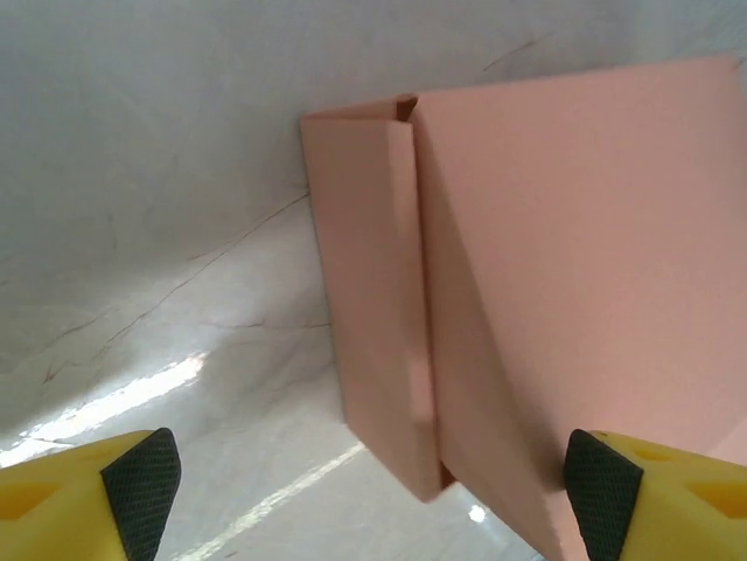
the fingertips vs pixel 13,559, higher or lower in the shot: higher
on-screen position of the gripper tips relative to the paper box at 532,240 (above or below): below
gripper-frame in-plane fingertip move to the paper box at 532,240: 3.5cm right / 3.7cm up
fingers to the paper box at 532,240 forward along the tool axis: 2.4cm
